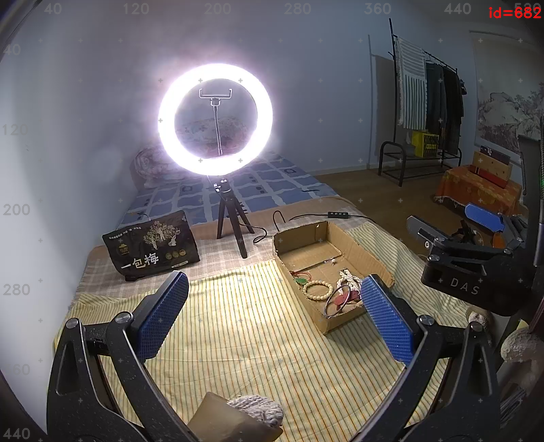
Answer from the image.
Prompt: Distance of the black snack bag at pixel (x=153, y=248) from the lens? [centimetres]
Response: around 46.2 centimeters

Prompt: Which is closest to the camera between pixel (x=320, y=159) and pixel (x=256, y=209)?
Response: pixel (x=256, y=209)

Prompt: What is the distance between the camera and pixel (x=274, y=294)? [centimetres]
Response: around 41.8 centimeters

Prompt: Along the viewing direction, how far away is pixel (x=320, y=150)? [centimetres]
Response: around 192.7 centimeters

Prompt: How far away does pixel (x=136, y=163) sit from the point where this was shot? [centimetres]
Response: around 100.6 centimeters

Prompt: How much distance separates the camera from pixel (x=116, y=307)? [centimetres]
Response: around 36.2 centimeters

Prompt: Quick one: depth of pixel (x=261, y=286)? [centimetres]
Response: around 44.1 centimeters

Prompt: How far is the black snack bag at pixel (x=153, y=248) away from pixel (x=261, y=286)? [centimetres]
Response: around 28.5 centimeters

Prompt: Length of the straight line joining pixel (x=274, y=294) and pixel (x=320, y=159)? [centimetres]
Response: around 177.3 centimeters

